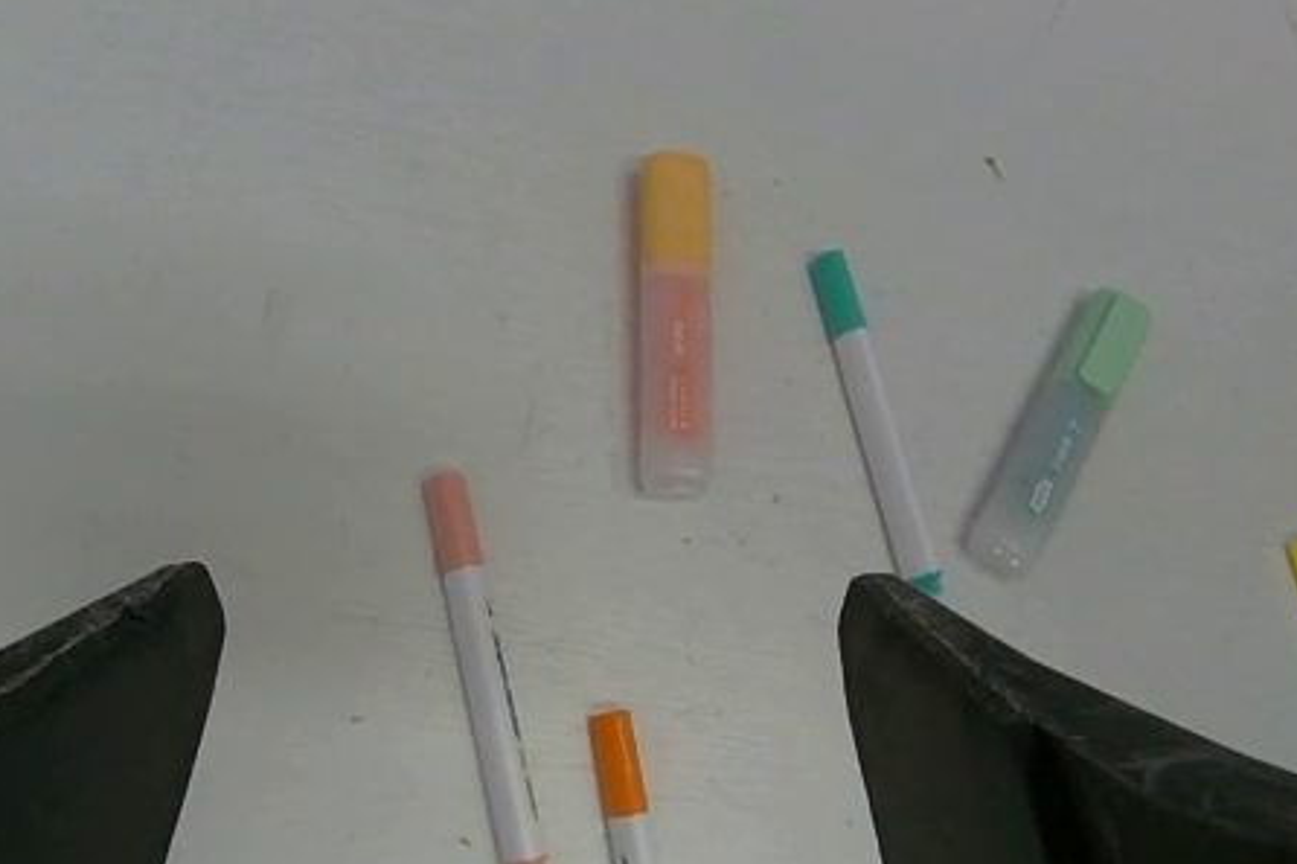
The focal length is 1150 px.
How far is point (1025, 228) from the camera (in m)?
0.426
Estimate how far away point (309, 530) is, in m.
0.345
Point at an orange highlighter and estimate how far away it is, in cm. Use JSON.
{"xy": [676, 178], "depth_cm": 38.3}
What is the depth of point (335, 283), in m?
0.368
